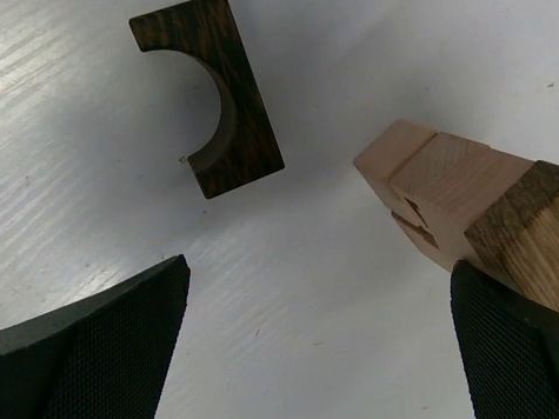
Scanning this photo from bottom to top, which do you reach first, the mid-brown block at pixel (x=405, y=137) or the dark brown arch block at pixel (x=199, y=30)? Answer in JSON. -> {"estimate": "the mid-brown block"}
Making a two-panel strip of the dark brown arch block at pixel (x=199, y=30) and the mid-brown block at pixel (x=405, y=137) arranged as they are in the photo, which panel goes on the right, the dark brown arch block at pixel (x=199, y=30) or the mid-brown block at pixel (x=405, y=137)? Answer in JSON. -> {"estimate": "the mid-brown block"}
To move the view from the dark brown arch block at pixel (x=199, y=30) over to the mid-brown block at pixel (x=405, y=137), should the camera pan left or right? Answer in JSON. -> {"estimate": "right"}
